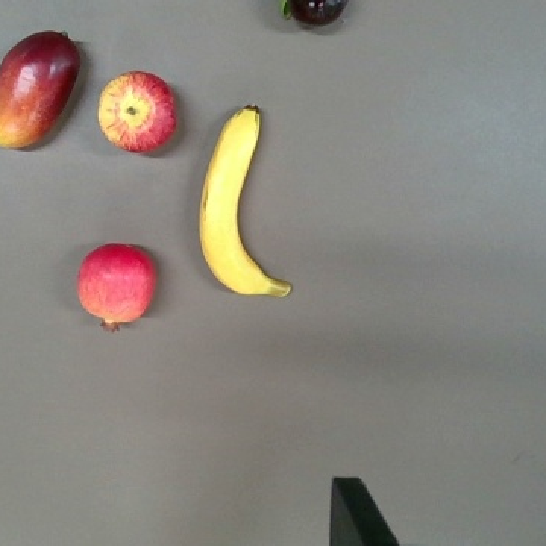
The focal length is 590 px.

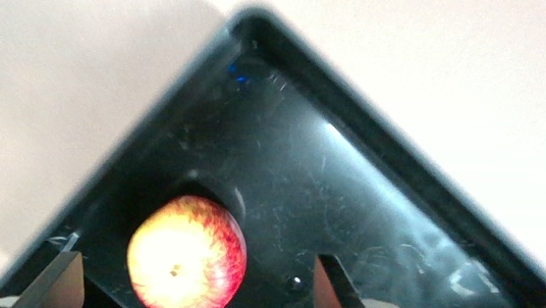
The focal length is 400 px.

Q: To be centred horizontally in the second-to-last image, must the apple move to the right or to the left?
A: right
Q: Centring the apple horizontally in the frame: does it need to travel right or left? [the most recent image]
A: right
